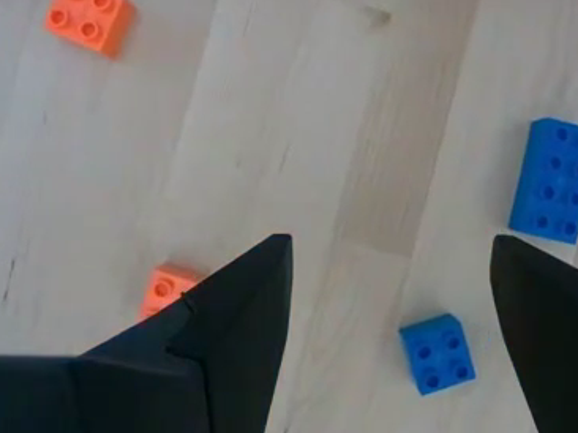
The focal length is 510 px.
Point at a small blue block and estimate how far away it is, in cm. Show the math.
Pixel: (438, 354)
Edge pixels: (426, 319), (449, 388)
Apparent size = √((449 - 426)² + (388 - 319)²) = 73 px
Actual size ≈ 3.7 cm
Distance from the camera = focal length · actual size / apparent size = 510 · 3.7 / 73 = 25.8 cm
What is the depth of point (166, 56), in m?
0.279
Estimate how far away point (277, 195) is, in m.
0.282
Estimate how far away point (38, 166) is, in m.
0.272
